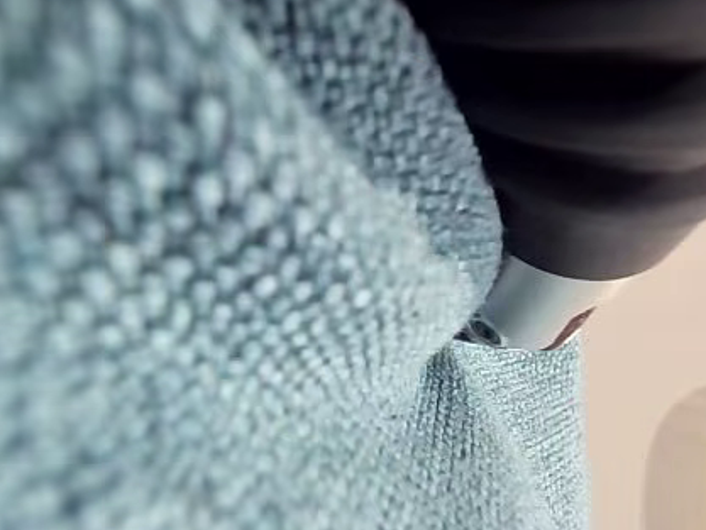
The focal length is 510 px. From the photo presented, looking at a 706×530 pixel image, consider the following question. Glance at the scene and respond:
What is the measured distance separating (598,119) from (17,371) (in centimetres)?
7.2

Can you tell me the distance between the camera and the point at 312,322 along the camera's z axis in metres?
0.061

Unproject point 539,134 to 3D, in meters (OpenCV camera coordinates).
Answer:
(0.026, -0.018, 0.071)

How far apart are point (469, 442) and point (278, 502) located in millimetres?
37

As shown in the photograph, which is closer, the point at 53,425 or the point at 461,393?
the point at 53,425

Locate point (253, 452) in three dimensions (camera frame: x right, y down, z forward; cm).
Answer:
(-1.2, 2.2, 6.2)

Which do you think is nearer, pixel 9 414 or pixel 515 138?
pixel 9 414

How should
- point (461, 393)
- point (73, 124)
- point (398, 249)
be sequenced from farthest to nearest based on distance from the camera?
point (461, 393)
point (398, 249)
point (73, 124)

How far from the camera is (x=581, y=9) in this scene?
5.7cm

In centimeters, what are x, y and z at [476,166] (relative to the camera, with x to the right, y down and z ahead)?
(1.7, -1.4, 7.2)

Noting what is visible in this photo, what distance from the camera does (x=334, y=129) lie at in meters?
0.057

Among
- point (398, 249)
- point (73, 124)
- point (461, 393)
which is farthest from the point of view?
point (461, 393)

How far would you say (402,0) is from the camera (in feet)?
0.204

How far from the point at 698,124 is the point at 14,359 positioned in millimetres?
82

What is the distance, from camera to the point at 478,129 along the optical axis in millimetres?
76

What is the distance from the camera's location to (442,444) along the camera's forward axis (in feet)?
0.279

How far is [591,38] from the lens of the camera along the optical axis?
60 millimetres

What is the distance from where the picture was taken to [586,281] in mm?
96

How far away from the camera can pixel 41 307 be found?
48 millimetres

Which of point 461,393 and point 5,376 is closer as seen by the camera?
point 5,376

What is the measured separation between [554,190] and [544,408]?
49 mm

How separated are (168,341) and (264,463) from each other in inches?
0.79
